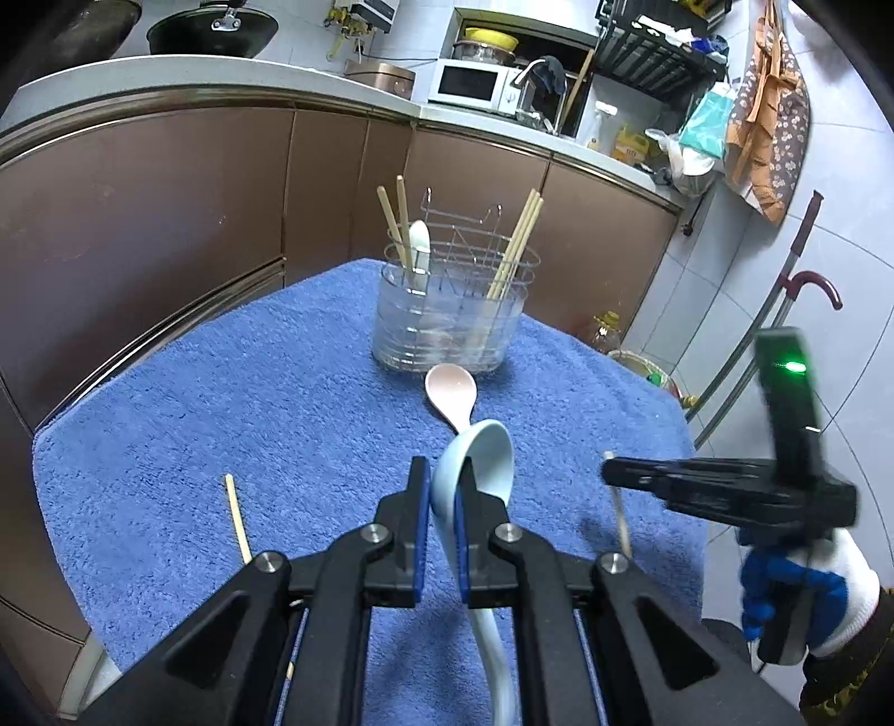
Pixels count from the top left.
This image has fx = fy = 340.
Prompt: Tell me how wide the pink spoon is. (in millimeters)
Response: 56 millimeters.

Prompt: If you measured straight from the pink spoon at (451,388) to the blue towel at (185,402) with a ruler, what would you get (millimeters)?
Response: 254 millimeters.

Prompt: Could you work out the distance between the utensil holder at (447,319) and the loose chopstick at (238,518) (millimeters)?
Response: 239 millimeters.

